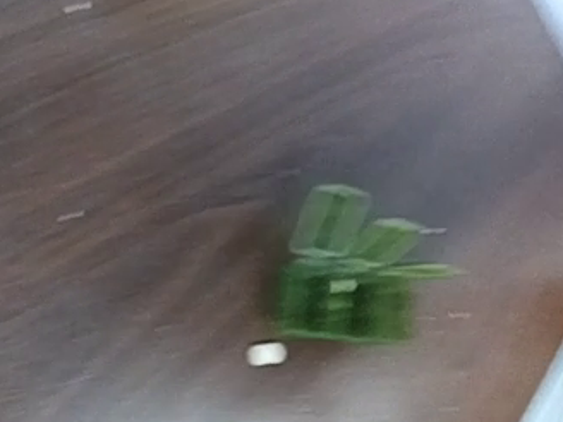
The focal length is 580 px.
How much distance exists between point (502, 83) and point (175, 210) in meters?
0.348

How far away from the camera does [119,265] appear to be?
0.888 ft

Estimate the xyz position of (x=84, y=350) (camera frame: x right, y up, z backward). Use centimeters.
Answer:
(-9.1, -6.4, -25.2)

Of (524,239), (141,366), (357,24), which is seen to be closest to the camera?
(141,366)

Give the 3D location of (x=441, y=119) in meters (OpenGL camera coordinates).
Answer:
(0.124, 0.072, -0.434)

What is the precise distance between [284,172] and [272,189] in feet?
0.048

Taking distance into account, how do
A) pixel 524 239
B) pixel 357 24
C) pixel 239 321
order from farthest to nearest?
pixel 524 239
pixel 357 24
pixel 239 321

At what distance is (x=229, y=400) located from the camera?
0.940 ft

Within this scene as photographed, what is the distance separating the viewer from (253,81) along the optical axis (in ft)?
1.111

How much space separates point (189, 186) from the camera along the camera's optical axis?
30.1 centimetres

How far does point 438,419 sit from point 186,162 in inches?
9.32

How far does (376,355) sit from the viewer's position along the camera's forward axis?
1.138 feet

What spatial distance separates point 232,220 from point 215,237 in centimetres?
1.5

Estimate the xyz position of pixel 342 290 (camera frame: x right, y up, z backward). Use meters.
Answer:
(0.034, -0.045, -0.324)

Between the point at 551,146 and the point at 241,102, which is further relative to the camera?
the point at 551,146

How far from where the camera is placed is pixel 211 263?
0.299m

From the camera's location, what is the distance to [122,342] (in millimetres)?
263

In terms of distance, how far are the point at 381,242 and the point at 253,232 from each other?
0.232 ft

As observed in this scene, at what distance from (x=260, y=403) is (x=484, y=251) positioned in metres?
0.227

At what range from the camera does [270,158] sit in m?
0.334

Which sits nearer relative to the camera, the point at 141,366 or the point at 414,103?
the point at 141,366

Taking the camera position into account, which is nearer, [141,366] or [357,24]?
[141,366]

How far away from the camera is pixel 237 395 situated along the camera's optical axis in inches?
11.42
